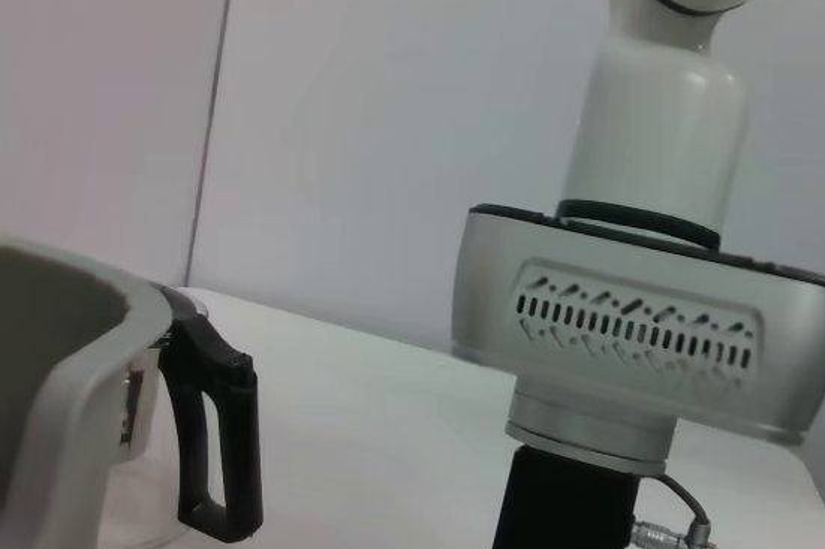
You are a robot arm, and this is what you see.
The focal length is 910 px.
**How much jaw opening does the black handle at <198, 362> require?
A: 7.1 centimetres
B: 12.6 centimetres
C: 4.0 centimetres**
C

**Along its longest axis, how long is the black handle at <198, 362>?
A: 10.9 centimetres
B: 1.5 centimetres
C: 2.9 centimetres
D: 5.6 centimetres**
A

**what is distance of the black handle at <198, 362> to the camera
A: 41.6 centimetres
B: 25.2 centimetres**
A

